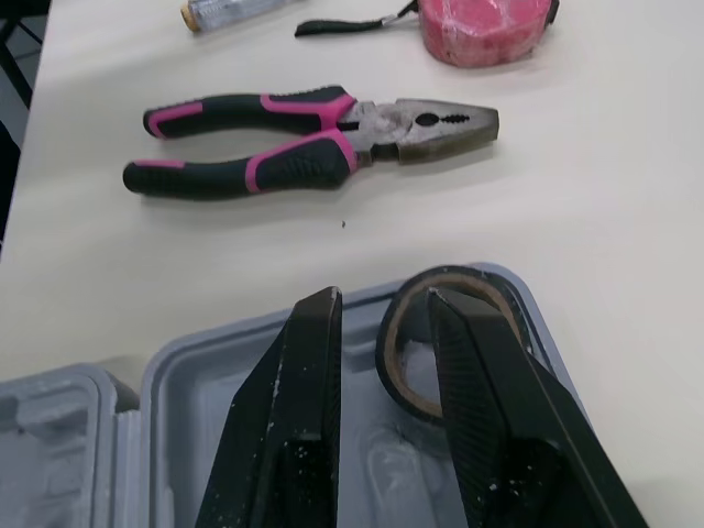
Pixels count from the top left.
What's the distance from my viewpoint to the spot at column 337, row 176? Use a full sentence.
By my estimate, the spot at column 337, row 176 is 162 mm from the camera.

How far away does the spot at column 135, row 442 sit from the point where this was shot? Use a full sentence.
Seen from the camera, the spot at column 135, row 442 lies at a depth of 121 mm.

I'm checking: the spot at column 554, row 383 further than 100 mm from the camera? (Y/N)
N

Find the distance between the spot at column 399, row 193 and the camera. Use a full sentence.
By my estimate, the spot at column 399, row 193 is 163 mm from the camera.

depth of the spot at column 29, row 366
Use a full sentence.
The z-distance from the camera to the spot at column 29, row 366 is 156 mm.

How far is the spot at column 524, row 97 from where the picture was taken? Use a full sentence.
The estimated depth of the spot at column 524, row 97 from the camera is 175 mm.

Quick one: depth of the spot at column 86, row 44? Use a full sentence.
The spot at column 86, row 44 sits 245 mm from the camera.

